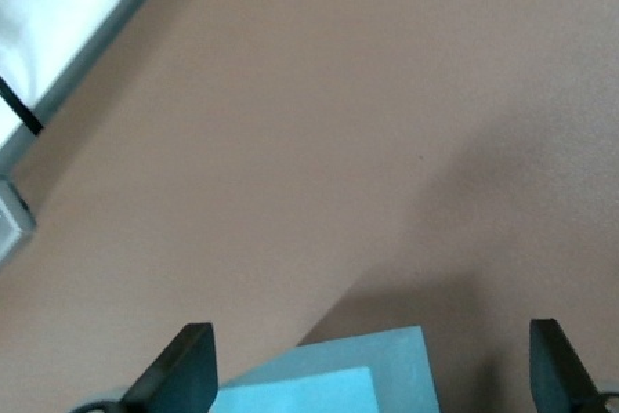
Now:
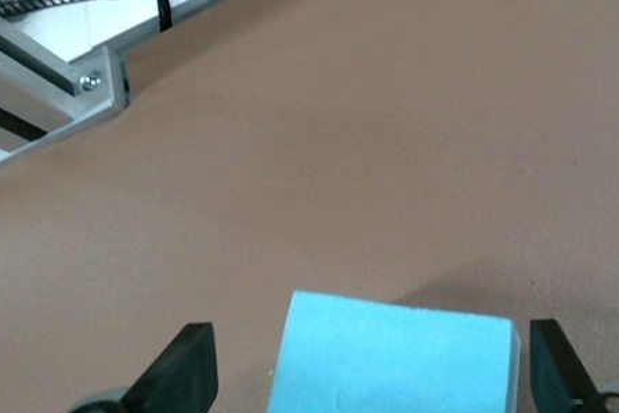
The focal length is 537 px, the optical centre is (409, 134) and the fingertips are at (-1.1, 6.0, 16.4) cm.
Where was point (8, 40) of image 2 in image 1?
out of view
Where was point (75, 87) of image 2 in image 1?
out of view
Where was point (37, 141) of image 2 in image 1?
out of view
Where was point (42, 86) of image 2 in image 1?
out of view
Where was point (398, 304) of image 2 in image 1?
[323, 338]
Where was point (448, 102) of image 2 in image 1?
[302, 132]
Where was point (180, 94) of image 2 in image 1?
[76, 199]
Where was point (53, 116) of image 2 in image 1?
out of view
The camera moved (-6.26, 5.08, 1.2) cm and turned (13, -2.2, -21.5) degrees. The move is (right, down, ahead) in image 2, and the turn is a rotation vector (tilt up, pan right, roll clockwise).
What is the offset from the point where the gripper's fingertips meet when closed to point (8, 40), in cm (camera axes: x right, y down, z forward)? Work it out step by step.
Match in image 1: out of view, so can't triangulate
Depth by eye ≈ 23.7 cm
Right of the camera ≈ -17.9 cm
Down from the camera ≈ -4.2 cm
From the fingertips = (right, down, depth) - fingertips = (-17.9, -4.2, 23.7) - (-1.1, 6.0, 16.4) = (-16.8, -10.2, 7.3) cm
Between the fingers? no
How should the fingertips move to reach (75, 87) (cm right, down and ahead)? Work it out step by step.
Match in image 1: out of view, so can't triangulate
Depth by eye ≈ 26.7 cm
Right of the camera ≈ -16.8 cm
Down from the camera ≈ -2.4 cm
From the fingertips = (right, down, depth) - fingertips = (-16.8, -2.4, 26.7) - (-1.1, 6.0, 16.4) = (-15.7, -8.4, 10.3) cm
Between the fingers? no
